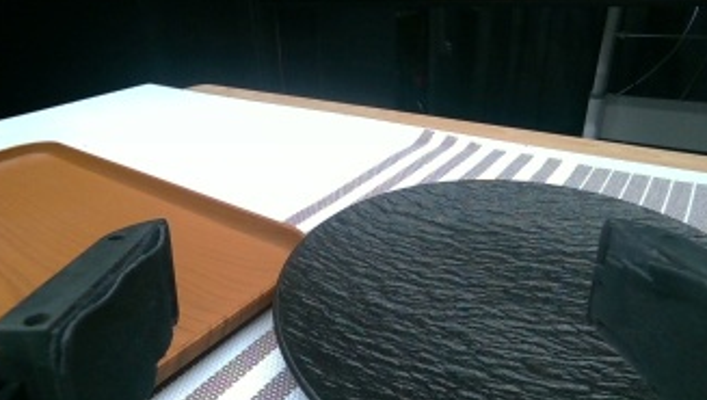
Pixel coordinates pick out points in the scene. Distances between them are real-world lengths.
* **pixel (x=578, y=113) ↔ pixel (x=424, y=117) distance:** 141 centimetres.
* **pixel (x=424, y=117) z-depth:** 56 centimetres.
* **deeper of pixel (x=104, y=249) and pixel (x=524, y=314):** Pixel (x=524, y=314).
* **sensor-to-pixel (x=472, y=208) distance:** 28 centimetres.
